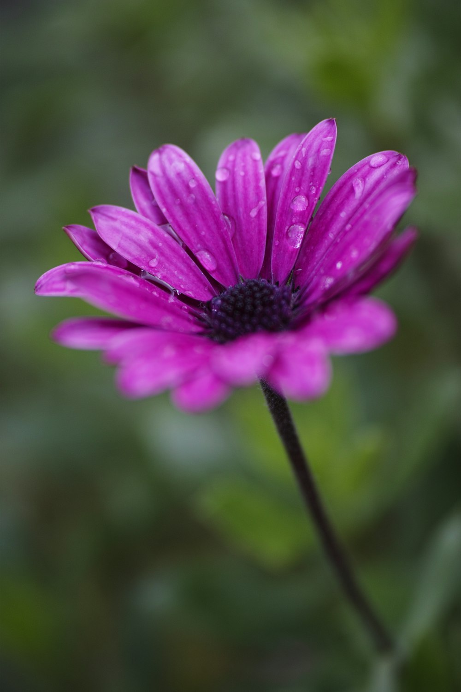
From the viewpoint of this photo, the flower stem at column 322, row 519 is 6.2 in away.
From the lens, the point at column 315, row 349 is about 4.9 in away.
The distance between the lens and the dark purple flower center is 6.4 in.
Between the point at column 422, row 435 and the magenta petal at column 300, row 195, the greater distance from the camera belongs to the point at column 422, row 435.
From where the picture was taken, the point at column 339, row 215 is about 5.9 in away.
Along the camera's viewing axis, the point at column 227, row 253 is 6.5 in out.
